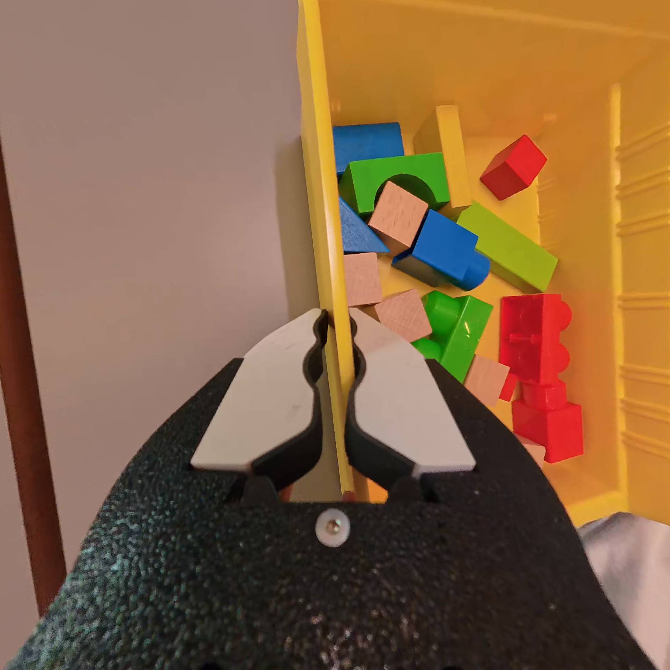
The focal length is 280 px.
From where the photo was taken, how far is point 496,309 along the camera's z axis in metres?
0.218

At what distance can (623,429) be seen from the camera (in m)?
0.191

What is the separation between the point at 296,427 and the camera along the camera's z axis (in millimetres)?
71

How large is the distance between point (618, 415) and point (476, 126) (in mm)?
220

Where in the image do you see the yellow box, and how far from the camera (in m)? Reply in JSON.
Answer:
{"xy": [319, 181], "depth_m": 0.112}

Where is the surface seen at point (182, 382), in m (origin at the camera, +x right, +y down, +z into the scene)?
(-0.097, 0.030, 0.179)

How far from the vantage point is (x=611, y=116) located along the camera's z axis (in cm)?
17.3

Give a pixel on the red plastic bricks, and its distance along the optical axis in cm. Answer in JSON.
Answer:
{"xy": [533, 337], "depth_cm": 19.7}

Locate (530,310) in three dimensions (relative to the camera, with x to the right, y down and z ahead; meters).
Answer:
(0.138, -0.017, 0.198)

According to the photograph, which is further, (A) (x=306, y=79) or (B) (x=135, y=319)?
(B) (x=135, y=319)

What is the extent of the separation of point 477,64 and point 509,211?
0.102 meters

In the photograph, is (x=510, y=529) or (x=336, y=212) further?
(x=336, y=212)

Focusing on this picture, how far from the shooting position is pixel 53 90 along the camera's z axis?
15.4cm

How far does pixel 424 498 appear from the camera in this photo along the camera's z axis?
0.197 ft

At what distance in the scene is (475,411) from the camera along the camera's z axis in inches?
2.96

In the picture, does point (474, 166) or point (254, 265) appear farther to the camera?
point (474, 166)

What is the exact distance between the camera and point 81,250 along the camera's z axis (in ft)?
0.532

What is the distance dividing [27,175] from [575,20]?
0.953 feet

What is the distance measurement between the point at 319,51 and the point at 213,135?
0.347 ft

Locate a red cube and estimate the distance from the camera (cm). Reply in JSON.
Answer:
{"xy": [513, 170], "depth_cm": 18.9}
